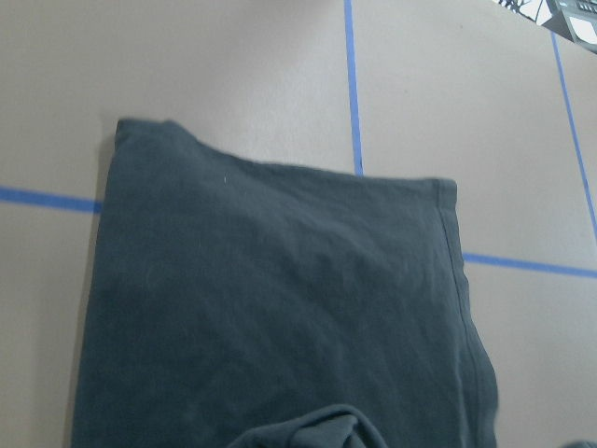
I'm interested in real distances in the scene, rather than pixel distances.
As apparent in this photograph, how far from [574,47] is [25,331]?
0.852 metres

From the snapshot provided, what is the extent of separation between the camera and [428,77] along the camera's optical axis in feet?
1.705

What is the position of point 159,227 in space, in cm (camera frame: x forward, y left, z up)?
(31.6, 10.2, -0.1)

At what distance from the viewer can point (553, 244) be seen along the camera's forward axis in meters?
0.543

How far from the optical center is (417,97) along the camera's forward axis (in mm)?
500

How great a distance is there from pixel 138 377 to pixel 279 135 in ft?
0.757

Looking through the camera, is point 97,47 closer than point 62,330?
No

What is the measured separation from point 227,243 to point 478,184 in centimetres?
32.1

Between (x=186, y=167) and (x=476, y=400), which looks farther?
(x=476, y=400)

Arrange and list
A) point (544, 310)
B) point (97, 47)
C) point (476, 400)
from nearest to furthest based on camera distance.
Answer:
point (97, 47) → point (476, 400) → point (544, 310)

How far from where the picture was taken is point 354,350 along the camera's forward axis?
0.366 m

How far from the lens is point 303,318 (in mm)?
351

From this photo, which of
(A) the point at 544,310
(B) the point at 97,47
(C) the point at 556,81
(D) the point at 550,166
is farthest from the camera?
(C) the point at 556,81

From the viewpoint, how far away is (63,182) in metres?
0.300

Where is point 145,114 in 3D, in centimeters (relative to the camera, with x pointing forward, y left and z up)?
(34.2, 12.1, 8.8)

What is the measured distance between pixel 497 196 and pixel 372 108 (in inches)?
7.51

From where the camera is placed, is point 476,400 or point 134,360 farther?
point 476,400

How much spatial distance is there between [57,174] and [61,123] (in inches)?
1.54

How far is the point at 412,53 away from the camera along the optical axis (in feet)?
1.698

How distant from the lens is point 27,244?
0.917 feet

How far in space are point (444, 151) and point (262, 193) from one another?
0.243 meters

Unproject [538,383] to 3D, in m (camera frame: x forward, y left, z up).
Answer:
(0.463, -0.257, -0.168)

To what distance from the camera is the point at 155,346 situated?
0.292 metres
